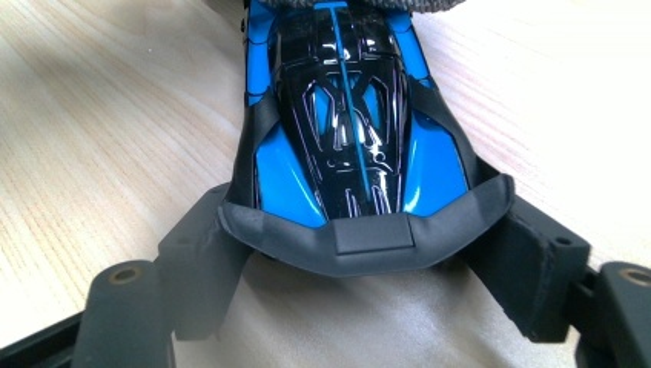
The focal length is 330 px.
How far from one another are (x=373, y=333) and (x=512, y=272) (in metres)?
0.042

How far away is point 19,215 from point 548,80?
21.0 cm

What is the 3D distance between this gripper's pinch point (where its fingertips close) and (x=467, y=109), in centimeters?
6.5

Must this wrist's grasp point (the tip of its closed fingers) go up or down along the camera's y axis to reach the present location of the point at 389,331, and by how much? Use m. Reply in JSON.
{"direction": "down", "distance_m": 0.035}

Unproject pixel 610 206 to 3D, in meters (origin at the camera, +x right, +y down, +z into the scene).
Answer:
(0.097, 0.008, 0.112)

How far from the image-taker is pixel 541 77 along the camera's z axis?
0.143 meters

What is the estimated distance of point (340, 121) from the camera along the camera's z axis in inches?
3.12

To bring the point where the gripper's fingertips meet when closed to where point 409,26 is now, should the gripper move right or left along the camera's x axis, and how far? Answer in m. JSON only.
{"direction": "right", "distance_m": 0.018}

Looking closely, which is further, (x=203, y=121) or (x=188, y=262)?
(x=203, y=121)

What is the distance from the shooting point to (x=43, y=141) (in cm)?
12.9

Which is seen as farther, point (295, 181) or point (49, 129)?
point (49, 129)

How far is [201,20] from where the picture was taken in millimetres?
166

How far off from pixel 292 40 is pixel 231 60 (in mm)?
71

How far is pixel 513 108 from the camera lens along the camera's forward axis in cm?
13.5

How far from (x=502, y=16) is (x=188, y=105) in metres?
0.156

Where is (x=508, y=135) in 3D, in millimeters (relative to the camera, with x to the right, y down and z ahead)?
(71, -18, 128)

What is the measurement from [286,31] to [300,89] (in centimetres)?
2.3

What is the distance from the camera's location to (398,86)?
0.085 metres

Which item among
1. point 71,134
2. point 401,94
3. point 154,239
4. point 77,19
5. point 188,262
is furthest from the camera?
point 77,19

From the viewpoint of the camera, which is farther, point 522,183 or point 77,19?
point 77,19

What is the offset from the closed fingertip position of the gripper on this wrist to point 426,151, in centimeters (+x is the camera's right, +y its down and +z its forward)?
(1.5, -1.4, -3.3)

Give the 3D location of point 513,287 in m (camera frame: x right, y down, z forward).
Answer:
(0.040, 0.022, 0.070)

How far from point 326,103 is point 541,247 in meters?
0.054

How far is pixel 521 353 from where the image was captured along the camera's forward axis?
0.296 feet

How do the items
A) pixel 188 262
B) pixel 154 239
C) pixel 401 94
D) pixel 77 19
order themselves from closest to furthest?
pixel 188 262 < pixel 401 94 < pixel 154 239 < pixel 77 19

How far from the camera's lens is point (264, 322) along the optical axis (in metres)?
0.095

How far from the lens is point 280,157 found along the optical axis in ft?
0.256
